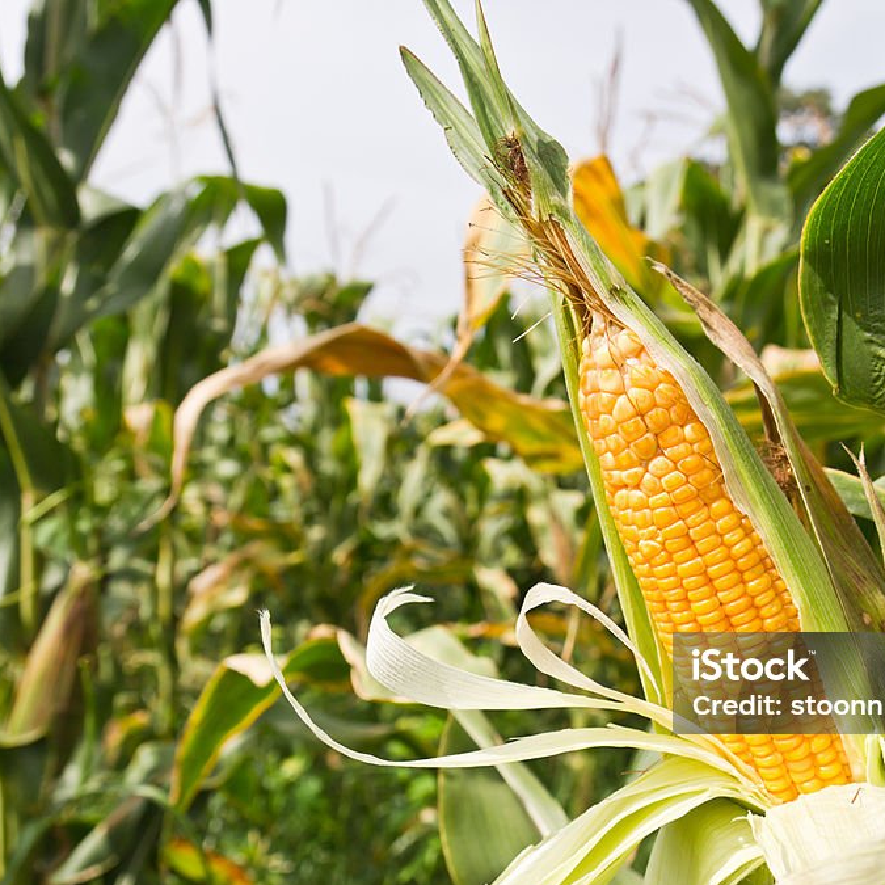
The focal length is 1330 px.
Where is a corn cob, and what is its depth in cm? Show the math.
Position in the image: (692, 534)
Endpoints: (595, 325), (809, 792)
Size in the image = √((809 - 595)² + (792 - 325)²) = 514 px
True size ≈ 17.7 cm
Depth = focal length · true size / size in the image = 1330 · 17.7 / 514 = 45.8 cm
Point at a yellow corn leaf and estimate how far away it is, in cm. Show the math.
Position in the image: (387, 359)
Endpoints: (194, 388), (568, 408)
Size in the image = √((568 - 194)² + (408 - 388)²) = 375 px
True size ≈ 23.9 cm
Depth = focal length · true size / size in the image = 1330 · 23.9 / 375 = 84.8 cm
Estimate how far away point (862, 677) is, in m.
0.444
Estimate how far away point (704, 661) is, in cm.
46.7
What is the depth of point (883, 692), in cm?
44.4
